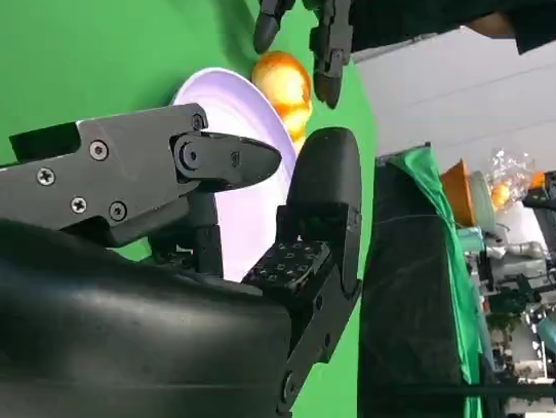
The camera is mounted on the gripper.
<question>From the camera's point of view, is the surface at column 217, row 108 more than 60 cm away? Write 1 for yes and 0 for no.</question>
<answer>0</answer>
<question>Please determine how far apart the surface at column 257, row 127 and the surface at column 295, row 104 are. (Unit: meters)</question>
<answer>about 0.058 m</answer>
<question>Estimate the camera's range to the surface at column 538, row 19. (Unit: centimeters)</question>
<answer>about 69.9 cm</answer>
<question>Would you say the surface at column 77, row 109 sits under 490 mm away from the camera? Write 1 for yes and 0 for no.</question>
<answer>1</answer>
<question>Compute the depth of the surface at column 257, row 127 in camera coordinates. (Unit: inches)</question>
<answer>about 15.9 in</answer>
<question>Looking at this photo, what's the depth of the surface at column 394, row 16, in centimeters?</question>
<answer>about 74.8 cm</answer>
